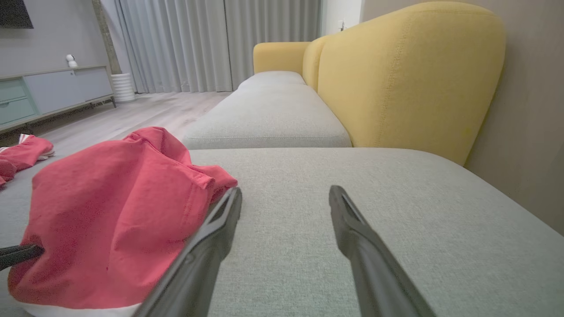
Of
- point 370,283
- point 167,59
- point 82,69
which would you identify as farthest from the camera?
point 167,59

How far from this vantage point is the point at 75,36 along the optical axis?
2461mm

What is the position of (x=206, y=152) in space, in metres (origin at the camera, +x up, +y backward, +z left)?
(0.049, -0.460, 0.160)

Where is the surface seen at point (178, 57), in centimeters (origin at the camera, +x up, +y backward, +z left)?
(190.7, -344.7, 167.1)

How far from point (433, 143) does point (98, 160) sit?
719 millimetres

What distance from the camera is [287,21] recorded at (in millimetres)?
3248

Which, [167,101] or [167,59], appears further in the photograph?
[167,59]

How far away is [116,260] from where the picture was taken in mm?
182

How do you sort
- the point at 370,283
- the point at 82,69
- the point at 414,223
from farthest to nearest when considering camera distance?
1. the point at 82,69
2. the point at 414,223
3. the point at 370,283

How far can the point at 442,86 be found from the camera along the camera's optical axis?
0.524 meters

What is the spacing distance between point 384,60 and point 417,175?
34.6 cm

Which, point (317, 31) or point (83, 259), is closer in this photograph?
point (83, 259)

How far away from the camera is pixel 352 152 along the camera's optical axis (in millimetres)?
458

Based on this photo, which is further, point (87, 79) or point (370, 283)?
point (87, 79)

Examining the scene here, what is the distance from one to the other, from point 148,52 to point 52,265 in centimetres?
428.7

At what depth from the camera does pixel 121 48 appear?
3.236 m

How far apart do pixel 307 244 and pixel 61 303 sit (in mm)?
227

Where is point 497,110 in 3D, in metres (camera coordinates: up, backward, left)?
(0.172, -0.545, -0.562)

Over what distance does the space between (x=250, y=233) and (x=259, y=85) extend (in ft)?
4.429

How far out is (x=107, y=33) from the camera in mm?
2752

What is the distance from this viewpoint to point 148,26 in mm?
3209

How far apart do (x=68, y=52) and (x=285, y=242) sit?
364.4 cm

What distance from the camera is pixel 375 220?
0.864 ft
